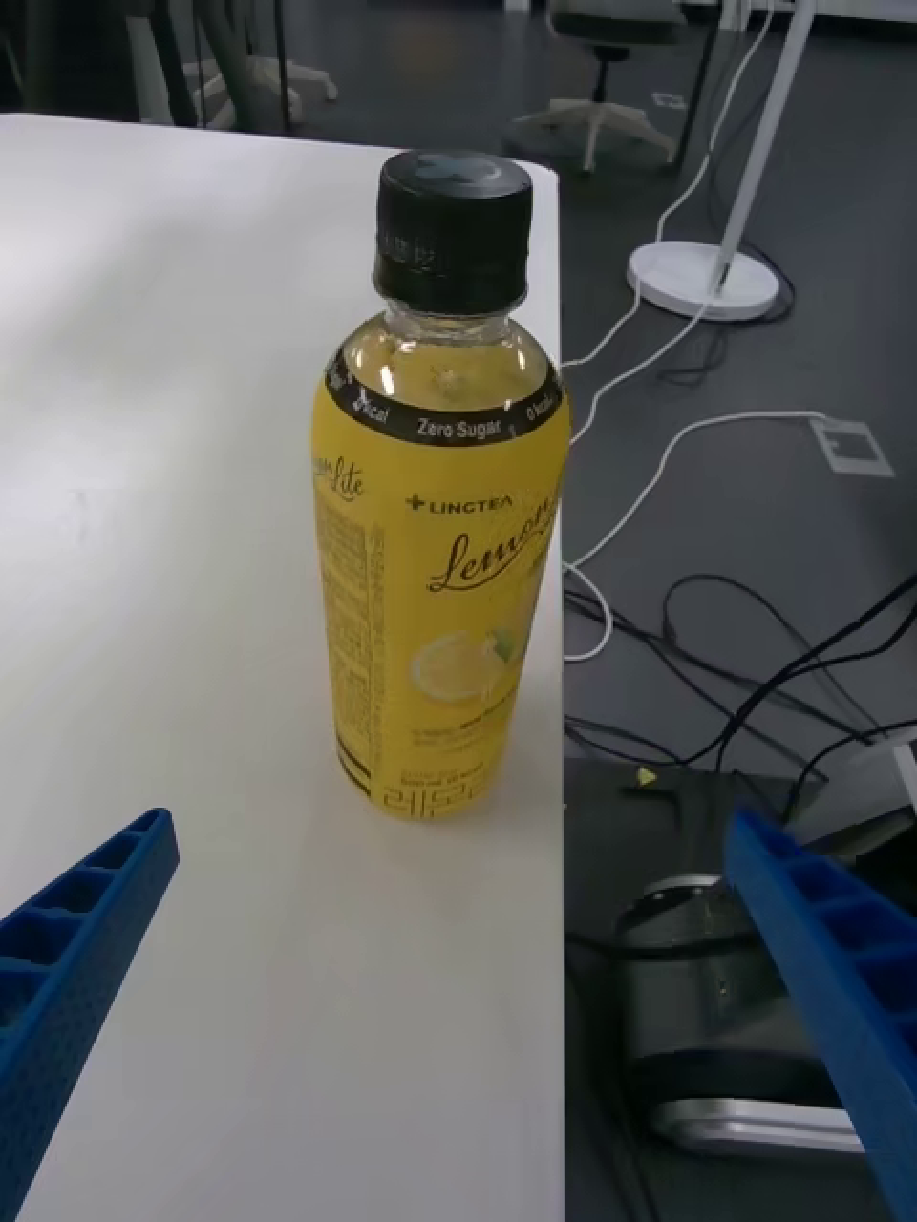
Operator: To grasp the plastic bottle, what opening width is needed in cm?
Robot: 5.9
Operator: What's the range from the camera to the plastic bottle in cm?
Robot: 17.3
